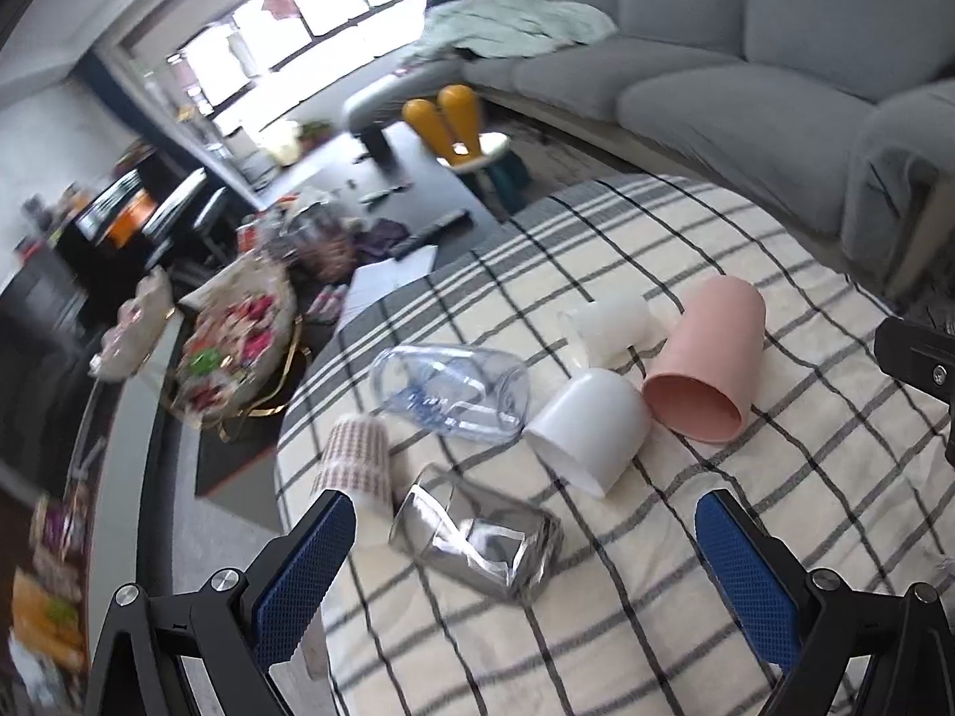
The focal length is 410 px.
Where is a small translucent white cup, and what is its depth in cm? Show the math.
Pixel: (607, 323)
Edges: (599, 300), (616, 356)
Size in pixels = √((616 - 599)² + (356 - 300)²) = 59 px
Actual size ≈ 4.5 cm
Depth = focal length · actual size / size in pixels = 410 · 4.5 / 59 = 31.3 cm
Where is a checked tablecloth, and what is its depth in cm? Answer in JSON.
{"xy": [597, 659], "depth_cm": 21.0}
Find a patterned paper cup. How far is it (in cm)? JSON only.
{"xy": [355, 461], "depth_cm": 28.1}
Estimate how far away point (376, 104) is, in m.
1.85
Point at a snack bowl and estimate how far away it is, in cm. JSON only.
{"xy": [228, 343], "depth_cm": 54.8}
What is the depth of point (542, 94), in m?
1.21
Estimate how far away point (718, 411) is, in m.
0.27
